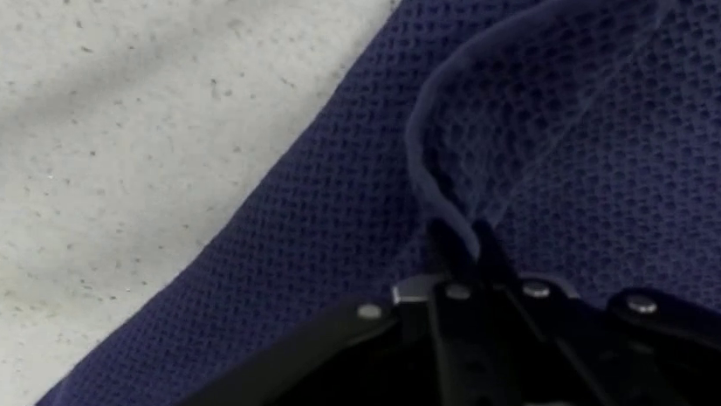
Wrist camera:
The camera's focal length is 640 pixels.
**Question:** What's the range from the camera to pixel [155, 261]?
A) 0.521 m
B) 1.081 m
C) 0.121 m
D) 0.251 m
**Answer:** D

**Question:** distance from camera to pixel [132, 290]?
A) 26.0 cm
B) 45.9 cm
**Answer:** A

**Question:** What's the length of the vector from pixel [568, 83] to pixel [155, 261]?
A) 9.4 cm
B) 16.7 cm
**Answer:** B

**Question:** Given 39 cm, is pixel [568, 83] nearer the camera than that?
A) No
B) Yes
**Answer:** B

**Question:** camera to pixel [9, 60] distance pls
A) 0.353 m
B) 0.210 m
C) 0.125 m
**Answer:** B

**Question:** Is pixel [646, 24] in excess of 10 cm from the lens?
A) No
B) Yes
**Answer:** B

